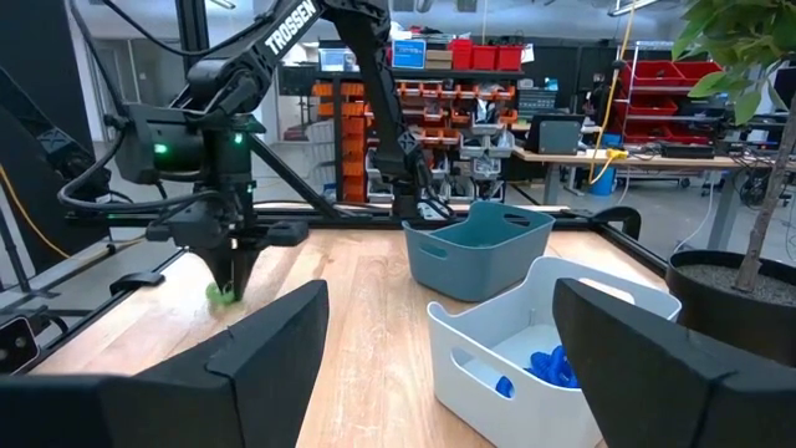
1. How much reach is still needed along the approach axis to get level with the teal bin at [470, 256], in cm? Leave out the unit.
32.6
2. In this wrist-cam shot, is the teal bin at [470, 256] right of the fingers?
yep
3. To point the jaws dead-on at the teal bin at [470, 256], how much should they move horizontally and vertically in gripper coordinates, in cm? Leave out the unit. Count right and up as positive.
(7.2, -14.1)
